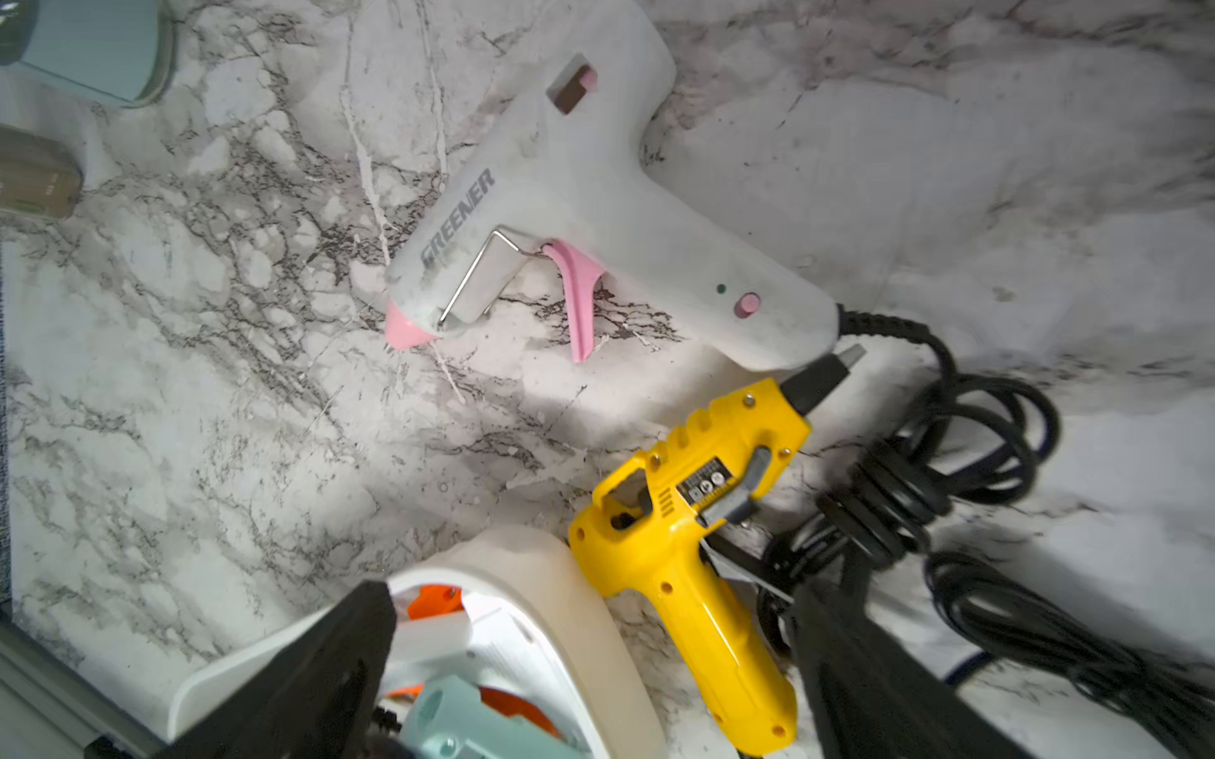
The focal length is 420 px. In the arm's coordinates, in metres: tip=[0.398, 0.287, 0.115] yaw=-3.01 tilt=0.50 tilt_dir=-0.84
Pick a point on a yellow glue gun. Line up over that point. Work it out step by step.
Yellow glue gun: at (684, 546)
Spot straight below the gripper: (649, 499)
Error right in the picture ≈ 0.014 m
Error up in the picture ≈ -0.016 m
Picture right, in the arm's axes = (cos(yaw), sin(yaw)) = (cos(-3.01), sin(-3.01)) = (-0.991, -0.131)
Picture up, in the arm's axes = (-sin(yaw), cos(yaw)) = (0.131, -0.991)
Move = error right × picture right + error up × picture up = 0.014 × (-0.991, -0.131) + (-0.016) × (0.131, -0.991) = (-0.016, 0.014) m
New position = tip + move = (0.398, 0.287) + (-0.016, 0.014) = (0.382, 0.301) m
Distance to move = √((-0.016)² + 0.014²) = 0.021 m
Lined up before moving (within 0.02 m)? 0.021 ≥ 0.02, so no
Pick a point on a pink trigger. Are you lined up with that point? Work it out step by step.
Pink trigger: at (579, 286)
Spot straight below the gripper: (649, 499)
Error right in the picture ≈ -0.033 m
Error up in the picture ≈ 0.078 m
Picture right, in the arm's axes = (cos(yaw), sin(yaw)) = (cos(-3.01), sin(-3.01)) = (-0.991, -0.131)
Picture up, in the arm's axes = (-sin(yaw), cos(yaw)) = (0.131, -0.991)
Move = error right × picture right + error up × picture up = -0.033 × (-0.991, -0.131) + 0.078 × (0.131, -0.991) = (0.043, -0.073) m
New position = tip + move = (0.398, 0.287) + (0.043, -0.073) = (0.441, 0.214) m
Distance to move = √(0.043² + (-0.073)²) = 0.085 m
Lined up (within 0.02 m)? 0.085 ≥ 0.02, so no
